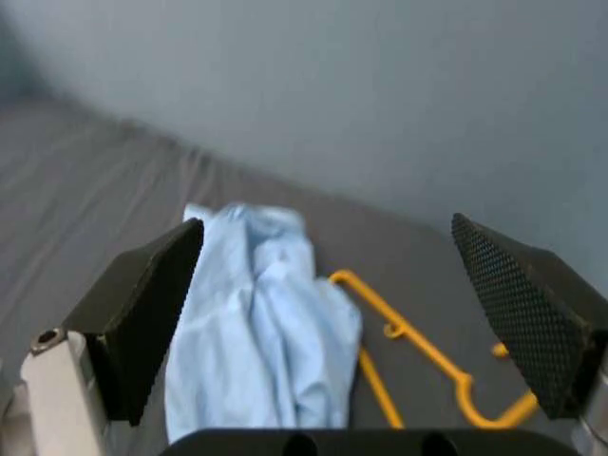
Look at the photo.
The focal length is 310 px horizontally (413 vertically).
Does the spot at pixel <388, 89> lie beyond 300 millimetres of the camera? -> yes
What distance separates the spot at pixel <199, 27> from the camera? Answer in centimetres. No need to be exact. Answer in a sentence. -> Relative to the camera, the spot at pixel <199, 27> sits at a depth of 67 centimetres.
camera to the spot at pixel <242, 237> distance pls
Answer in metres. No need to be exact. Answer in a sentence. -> The distance between the lens and the spot at pixel <242, 237> is 0.46 metres.
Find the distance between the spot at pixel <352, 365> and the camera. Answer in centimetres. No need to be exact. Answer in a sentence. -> In camera coordinates, the spot at pixel <352, 365> has a depth of 37 centimetres.
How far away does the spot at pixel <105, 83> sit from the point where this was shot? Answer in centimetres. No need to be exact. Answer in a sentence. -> The distance between the lens and the spot at pixel <105, 83> is 93 centimetres.
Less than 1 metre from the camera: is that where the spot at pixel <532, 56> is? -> yes
